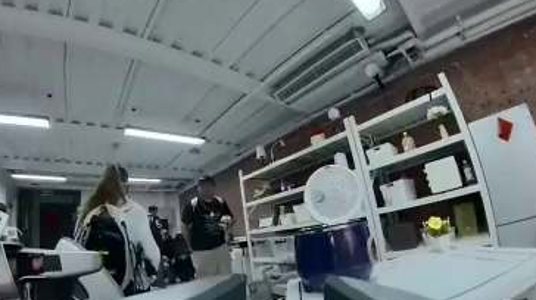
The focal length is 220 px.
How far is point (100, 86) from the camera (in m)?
2.052
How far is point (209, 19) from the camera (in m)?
1.693
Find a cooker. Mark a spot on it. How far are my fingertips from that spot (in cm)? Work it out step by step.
Where the fingertips would meet: pixel (269, 272), depth ≈ 10.7 cm
Cooker: pixel (333, 250), depth ≈ 65.0 cm
Ahead = object depth - fingertip depth = 65.0 - 10.7 = 54.3 cm
Right of the fingertips ≈ 16.1 cm
Down from the fingertips ≈ 20.0 cm
Straight-line distance = √(ahead² + right² + down²) = √(54.3² + 16.1² + 20.0²) = 60.1 cm
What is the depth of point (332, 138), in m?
2.284
